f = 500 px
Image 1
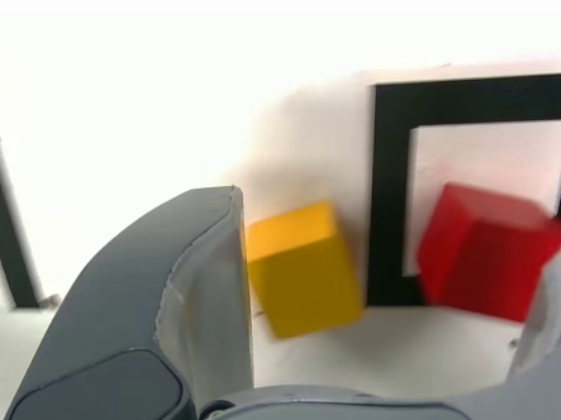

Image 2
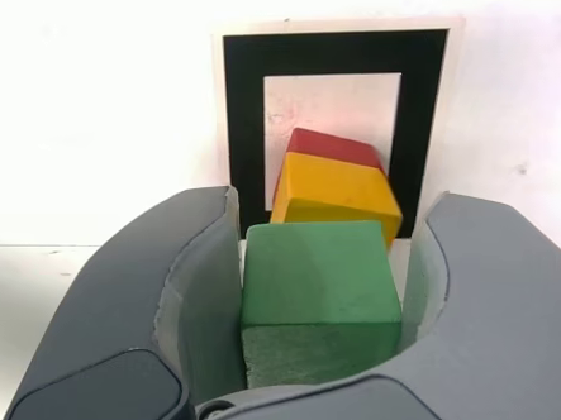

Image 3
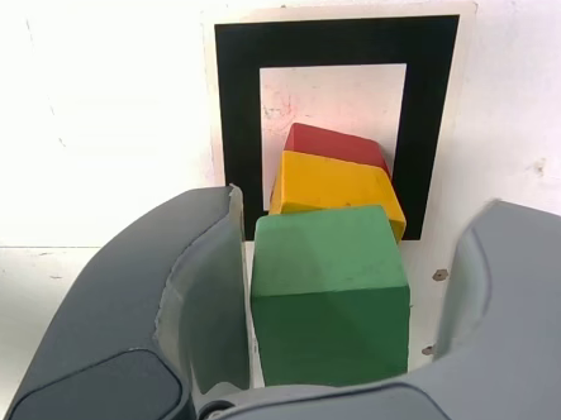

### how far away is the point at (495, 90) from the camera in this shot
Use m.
Estimated at 0.221 m.

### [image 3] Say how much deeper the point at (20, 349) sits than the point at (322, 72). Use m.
0.084 m, approximately.

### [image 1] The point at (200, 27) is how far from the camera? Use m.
Roughly 0.200 m.

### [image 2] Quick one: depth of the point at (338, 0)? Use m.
Roughly 0.216 m.

